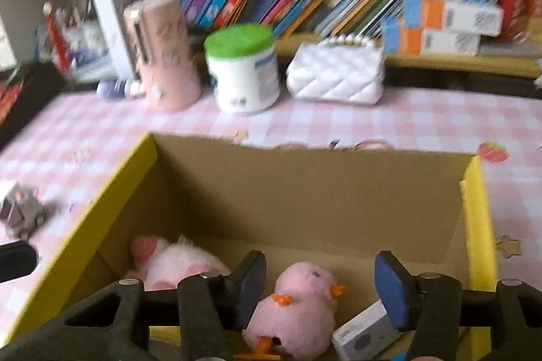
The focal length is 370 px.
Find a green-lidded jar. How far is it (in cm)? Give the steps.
Location: (241, 67)
Opposite edges: (209, 73), (277, 64)
Span in the image = √((277 - 209)² + (73 - 64)²) = 69 px
Physical span ≈ 9.0 cm
Depth = focal length · physical span / span in the image = 370 · 9.0 / 69 = 48.3 cm
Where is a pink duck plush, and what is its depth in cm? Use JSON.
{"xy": [301, 307], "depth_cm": 22.2}
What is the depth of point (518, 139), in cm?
41.8
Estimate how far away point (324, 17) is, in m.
0.567
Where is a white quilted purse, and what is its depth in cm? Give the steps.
Location: (334, 75)
Opposite edges: (289, 65), (383, 72)
Span in the image = √((383 - 289)² + (72 - 65)²) = 94 px
Physical span ≈ 12.4 cm
Depth = focal length · physical span / span in the image = 370 · 12.4 / 94 = 48.8 cm
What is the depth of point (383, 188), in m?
0.247
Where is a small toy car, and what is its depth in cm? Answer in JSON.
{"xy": [22, 208], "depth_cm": 33.0}
